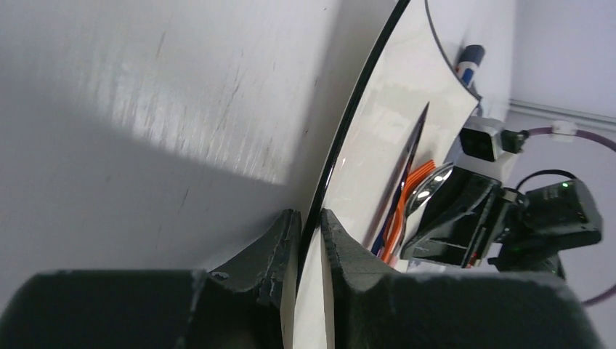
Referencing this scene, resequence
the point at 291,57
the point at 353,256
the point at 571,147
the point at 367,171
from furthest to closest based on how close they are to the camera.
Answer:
the point at 571,147 > the point at 367,171 > the point at 291,57 > the point at 353,256

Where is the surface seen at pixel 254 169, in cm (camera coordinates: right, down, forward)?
(-2.3, -0.5, 12.8)

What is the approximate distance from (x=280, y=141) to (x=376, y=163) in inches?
3.06

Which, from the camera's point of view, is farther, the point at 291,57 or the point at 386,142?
the point at 386,142

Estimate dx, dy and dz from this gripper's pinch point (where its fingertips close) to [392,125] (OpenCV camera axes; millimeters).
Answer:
(50, -52, 41)

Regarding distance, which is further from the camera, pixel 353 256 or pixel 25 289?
pixel 353 256

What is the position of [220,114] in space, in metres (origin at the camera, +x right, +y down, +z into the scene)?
(-0.031, -0.023, 0.107)

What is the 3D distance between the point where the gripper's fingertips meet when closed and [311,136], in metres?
0.040

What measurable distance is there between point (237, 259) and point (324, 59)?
0.099 meters

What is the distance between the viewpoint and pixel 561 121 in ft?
2.829

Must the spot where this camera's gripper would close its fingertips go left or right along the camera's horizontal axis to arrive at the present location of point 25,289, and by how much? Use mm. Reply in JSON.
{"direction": "left", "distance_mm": 30}

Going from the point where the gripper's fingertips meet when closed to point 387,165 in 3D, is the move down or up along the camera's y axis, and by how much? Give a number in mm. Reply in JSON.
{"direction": "up", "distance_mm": 29}

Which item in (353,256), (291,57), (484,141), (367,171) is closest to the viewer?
(353,256)

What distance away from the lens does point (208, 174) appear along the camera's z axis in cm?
11.0

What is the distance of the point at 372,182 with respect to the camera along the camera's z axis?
0.196 metres

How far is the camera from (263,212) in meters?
0.139

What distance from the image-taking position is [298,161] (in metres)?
0.150

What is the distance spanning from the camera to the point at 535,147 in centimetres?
90.0

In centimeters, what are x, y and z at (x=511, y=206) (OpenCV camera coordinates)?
(22.5, 2.8, 35.6)

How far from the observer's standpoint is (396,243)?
10.88 inches

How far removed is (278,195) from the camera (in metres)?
0.144

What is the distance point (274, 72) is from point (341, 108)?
0.178ft

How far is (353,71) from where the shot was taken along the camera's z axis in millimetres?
167

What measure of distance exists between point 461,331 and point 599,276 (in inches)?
43.11

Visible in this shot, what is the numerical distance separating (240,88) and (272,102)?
1.8 centimetres

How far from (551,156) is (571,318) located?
107.0cm
